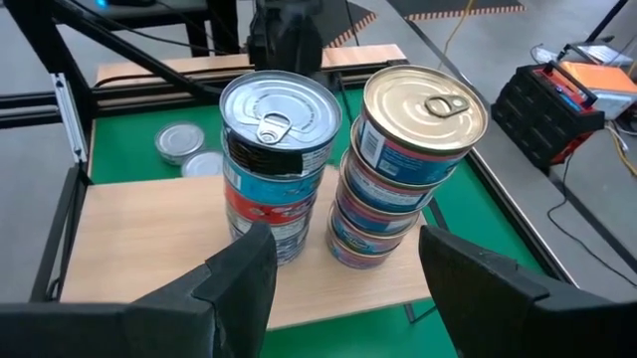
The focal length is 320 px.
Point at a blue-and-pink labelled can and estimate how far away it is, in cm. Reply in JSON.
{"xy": [368, 244], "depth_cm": 31.3}
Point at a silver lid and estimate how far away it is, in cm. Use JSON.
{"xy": [280, 108], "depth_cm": 22.9}
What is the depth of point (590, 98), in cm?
178.5
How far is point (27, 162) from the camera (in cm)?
155.5
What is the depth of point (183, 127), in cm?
60.7
